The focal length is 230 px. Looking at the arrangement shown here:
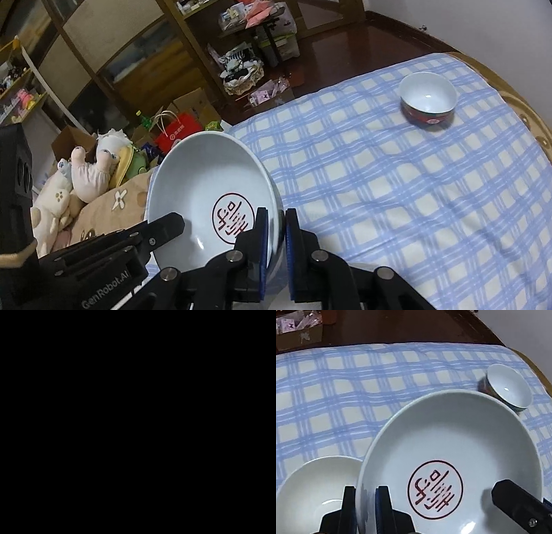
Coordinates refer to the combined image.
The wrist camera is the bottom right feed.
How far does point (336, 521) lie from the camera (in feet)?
0.282

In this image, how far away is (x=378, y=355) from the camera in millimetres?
429

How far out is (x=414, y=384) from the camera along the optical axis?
42.9 centimetres

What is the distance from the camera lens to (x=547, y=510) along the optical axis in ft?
0.368

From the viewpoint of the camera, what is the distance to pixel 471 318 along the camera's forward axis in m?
1.660

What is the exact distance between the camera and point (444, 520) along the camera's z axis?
0.500 ft

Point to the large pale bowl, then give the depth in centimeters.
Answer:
[450, 475], 15.7 centimeters

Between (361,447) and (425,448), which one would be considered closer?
(425,448)

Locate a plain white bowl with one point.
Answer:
(317,494)

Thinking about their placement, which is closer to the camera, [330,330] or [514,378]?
[514,378]

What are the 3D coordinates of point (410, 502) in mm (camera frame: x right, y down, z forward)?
(-1, 52, 146)

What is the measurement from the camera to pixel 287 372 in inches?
13.60

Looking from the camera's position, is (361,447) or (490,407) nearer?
(490,407)

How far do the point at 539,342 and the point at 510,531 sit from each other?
145.9cm

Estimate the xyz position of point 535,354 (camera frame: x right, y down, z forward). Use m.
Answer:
(0.794, -0.427, 1.313)

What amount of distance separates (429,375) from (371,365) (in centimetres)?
11.4

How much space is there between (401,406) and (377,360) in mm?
106

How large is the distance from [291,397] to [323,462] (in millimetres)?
154

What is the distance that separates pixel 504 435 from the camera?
5.75 inches
